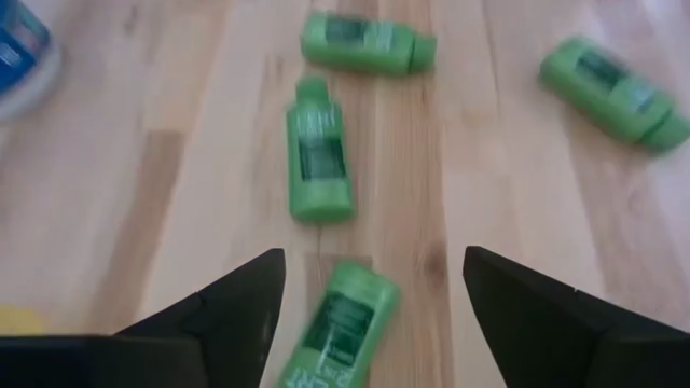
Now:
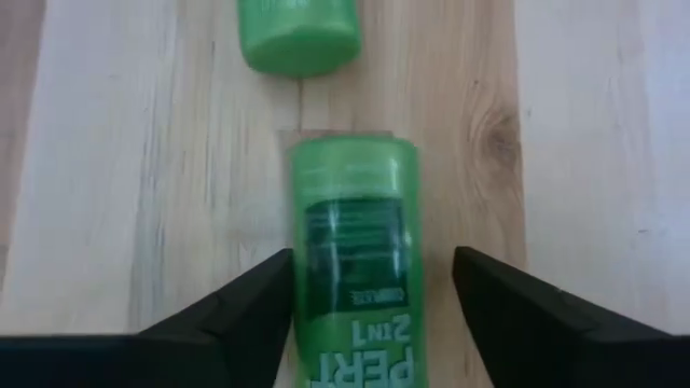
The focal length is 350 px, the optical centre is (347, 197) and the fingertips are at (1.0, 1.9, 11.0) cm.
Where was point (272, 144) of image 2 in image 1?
[301, 261]
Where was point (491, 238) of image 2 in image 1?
[430, 328]
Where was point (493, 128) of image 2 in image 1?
[431, 257]
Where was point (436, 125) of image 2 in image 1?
[397, 254]
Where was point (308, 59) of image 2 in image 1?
[326, 218]
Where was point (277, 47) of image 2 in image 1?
[310, 213]
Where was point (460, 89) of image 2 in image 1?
[412, 234]
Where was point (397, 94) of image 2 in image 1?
[375, 234]
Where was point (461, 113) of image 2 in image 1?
[413, 248]
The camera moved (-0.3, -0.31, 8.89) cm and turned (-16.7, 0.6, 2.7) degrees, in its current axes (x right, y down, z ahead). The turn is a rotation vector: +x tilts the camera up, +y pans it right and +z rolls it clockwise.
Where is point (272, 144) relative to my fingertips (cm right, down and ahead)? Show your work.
Same point in image 1: (301, 261)
Lens distortion: small
Without the rotation = (301, 261) rotated by (16.7, -0.6, -2.7) degrees = (298, 160)
Shift in x = 298 − 272 = 26 px
Pixels from centre = 298 − 347 = -49 px
Depth = (focal length × move right − pixels from centre × move ahead) ÷ shift = (350 × (-0.3) − (-49) × 8.89) ÷ 26 = (-105 − (-435.61)) ÷ 26 = 330.61 ÷ 26 = 12.7 cm
Right of the camera = (x − centre x) × depth ÷ focal length = (272 − 347) × 12.7 ÷ 350 = -2.7 cm
Down from the camera = (y − centre y) × depth ÷ focal length = (144 − 197) × 12.7 ÷ 350 = -1.9 cm
From the fingertips = (right, down, depth) − fingertips = (-2.7, -1.9, 12.7) − (1.0, 1.9, 11.0) = (-3.7, -3.8, 1.7) cm
If I closed now, would that point be between the fingertips? no
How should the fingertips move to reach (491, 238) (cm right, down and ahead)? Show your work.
Same point in image 1: (430, 328)
Lens distortion: small
Without the rotation = (430, 328) rotated by (16.7, -0.6, -2.7) degrees = (425, 217)
Shift in x = 425 − 491 = -66 px
Pixels from centre = 425 − 347 = 78 px
Depth = (focal length × move right − pixels from centre × move ahead) ÷ shift = (350 × (-0.3) − 78 × 8.89) ÷ (-66) = (-105 − 693.42) ÷ (-66) = -798.42 ÷ (-66) = 12.1 cm
Right of the camera = (x − centre x) × depth ÷ focal length = (491 − 347) × 12.1 ÷ 350 = 5.0 cm
Down from the camera = (y − centre y) × depth ÷ focal length = (238 − 197) × 12.1 ÷ 350 = 1.4 cm
From the fingertips = (right, down, depth) − fingertips = (5.0, 1.4, 12.1) − (1.0, 1.9, 11.0) = (4.0, -0.5, 1.1) cm
If I closed now, would that point be between the fingertips? maybe
